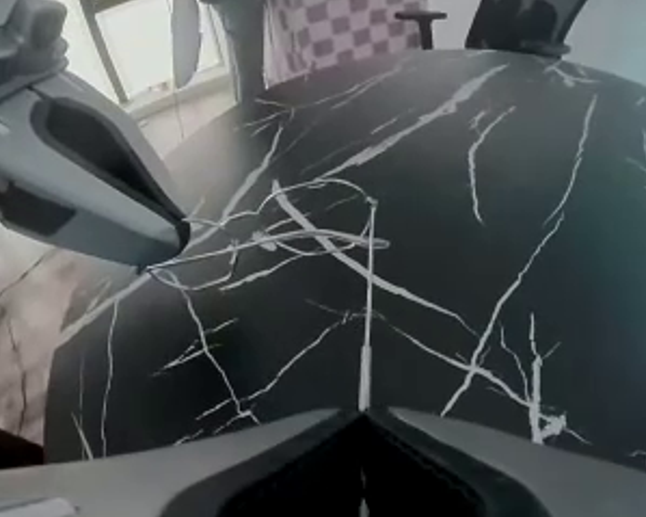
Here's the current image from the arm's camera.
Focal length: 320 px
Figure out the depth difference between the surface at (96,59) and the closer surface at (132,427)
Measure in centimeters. Approximately 200.3 cm.
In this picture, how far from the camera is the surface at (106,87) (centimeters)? The camera is 233.0 cm from the surface at (106,87).
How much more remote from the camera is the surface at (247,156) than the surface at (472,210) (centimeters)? 9.4 cm.
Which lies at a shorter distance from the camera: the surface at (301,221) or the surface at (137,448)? The nearer one is the surface at (137,448).
